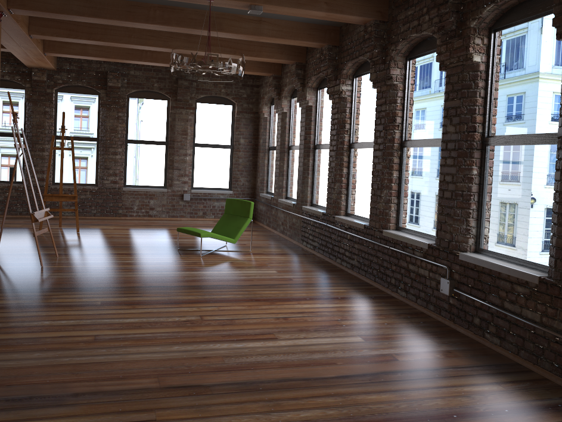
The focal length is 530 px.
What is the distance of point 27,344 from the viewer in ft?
12.9

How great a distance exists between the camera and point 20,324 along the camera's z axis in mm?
4341

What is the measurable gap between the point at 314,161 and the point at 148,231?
135 inches

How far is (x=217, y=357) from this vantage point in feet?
12.6

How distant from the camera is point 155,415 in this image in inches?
117

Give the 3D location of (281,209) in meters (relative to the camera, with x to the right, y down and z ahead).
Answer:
(0.00, -0.03, 10.14)

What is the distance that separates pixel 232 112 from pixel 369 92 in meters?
5.68

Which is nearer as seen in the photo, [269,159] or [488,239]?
[488,239]

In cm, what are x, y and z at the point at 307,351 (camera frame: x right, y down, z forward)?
(20, 106, 409)

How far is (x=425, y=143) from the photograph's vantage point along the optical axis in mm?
5665

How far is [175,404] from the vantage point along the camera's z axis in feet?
10.2

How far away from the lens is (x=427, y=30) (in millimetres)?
5273

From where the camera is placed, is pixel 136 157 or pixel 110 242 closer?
pixel 110 242

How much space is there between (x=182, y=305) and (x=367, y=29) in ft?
12.4

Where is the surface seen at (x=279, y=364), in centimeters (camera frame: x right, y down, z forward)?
(-1, 108, 379)

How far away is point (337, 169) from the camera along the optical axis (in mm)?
7627

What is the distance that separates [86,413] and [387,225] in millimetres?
4138

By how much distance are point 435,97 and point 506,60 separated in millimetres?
1077

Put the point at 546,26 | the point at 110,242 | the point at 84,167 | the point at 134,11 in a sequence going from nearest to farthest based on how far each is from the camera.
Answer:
1. the point at 546,26
2. the point at 134,11
3. the point at 110,242
4. the point at 84,167

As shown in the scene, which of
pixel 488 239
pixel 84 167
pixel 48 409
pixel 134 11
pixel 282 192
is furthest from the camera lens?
pixel 84 167

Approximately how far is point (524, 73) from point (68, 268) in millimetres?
5399

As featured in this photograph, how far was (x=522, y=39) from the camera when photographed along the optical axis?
4.32 meters

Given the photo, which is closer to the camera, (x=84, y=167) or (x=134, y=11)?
(x=134, y=11)
